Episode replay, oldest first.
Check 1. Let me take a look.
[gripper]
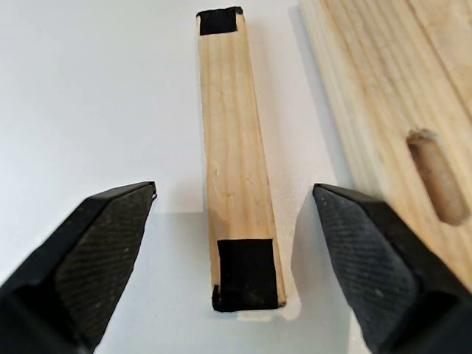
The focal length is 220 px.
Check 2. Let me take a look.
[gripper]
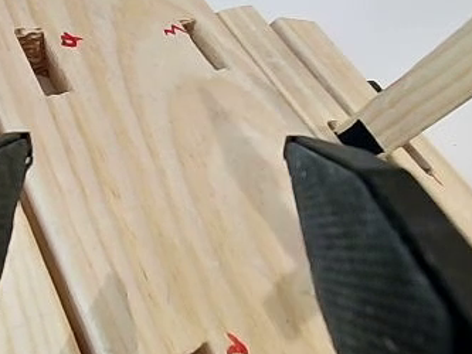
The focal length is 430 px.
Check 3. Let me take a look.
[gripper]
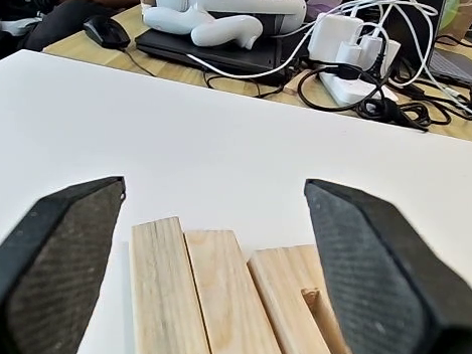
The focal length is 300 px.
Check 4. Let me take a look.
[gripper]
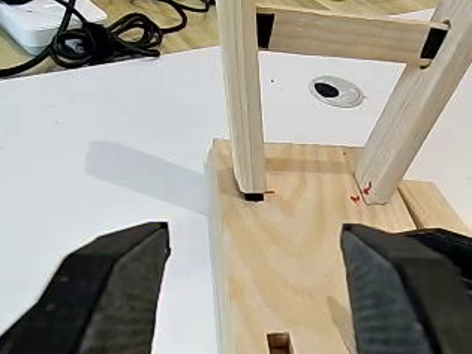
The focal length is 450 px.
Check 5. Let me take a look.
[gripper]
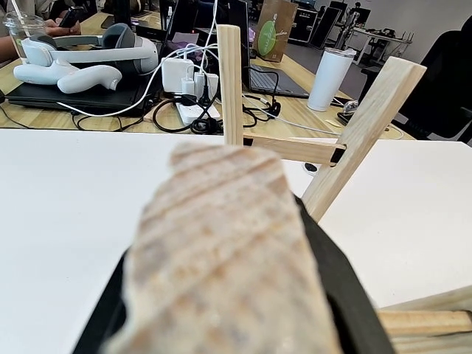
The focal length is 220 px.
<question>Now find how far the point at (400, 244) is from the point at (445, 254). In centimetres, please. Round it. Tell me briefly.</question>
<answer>About 7 cm.</answer>
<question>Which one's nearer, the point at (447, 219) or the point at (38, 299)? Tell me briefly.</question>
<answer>The point at (38, 299) is closer.</answer>
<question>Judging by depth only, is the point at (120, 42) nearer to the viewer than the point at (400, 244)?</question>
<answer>no</answer>
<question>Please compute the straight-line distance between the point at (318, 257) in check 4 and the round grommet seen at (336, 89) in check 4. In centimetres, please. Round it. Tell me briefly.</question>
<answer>Close to 26 cm.</answer>
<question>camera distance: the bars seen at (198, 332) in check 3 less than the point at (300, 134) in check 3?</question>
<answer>yes</answer>
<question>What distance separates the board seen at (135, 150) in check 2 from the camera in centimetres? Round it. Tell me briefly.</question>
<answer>Its depth is about 16 cm.</answer>
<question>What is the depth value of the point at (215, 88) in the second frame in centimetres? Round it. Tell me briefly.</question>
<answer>Estimated at 20 cm.</answer>
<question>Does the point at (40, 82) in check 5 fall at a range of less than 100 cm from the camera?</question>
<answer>yes</answer>
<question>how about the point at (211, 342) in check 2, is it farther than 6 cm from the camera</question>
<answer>yes</answer>
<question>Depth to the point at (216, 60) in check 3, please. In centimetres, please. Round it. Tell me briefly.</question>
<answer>The depth is 50 cm.</answer>
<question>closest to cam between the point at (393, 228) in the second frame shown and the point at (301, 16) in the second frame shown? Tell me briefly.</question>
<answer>That would be the point at (393, 228) in the second frame shown.</answer>
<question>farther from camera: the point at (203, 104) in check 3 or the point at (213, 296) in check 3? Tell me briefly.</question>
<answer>The point at (203, 104) in check 3, it's more distant.</answer>
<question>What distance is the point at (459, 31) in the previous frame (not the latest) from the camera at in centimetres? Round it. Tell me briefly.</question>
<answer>Depth: 24 cm.</answer>
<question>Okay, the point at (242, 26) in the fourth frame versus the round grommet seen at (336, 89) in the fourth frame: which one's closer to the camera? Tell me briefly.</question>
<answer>It's the point at (242, 26) in the fourth frame.</answer>
